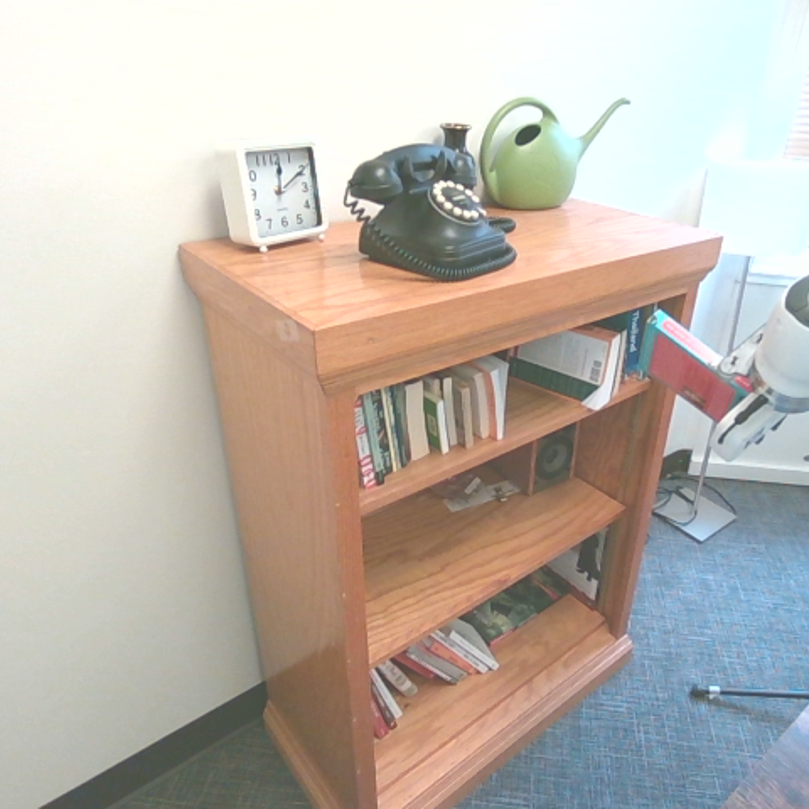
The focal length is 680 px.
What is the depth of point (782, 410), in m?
0.751
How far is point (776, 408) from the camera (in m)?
0.754
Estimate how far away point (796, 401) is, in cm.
72.4
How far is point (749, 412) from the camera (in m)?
0.750
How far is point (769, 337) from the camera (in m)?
0.674
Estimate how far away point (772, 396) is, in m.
0.736
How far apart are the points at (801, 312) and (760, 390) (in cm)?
14.5
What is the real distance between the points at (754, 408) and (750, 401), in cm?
2.3
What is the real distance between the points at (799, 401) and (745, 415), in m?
0.056
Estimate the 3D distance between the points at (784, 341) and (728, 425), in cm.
14.9
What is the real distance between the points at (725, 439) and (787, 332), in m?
0.164
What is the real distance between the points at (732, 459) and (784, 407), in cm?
9.1
